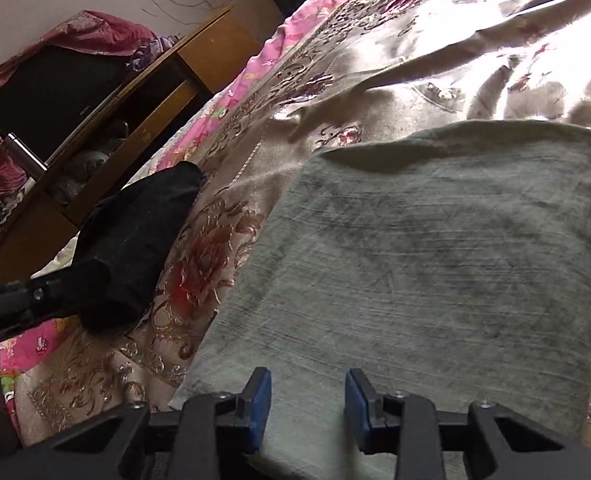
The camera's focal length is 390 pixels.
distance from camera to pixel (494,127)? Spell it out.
two hundred seven millimetres
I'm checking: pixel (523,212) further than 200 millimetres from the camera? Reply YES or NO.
NO
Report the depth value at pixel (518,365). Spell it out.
one hundred thirty-two millimetres
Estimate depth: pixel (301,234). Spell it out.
two hundred forty-six millimetres
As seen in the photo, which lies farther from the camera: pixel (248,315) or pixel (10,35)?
pixel (10,35)
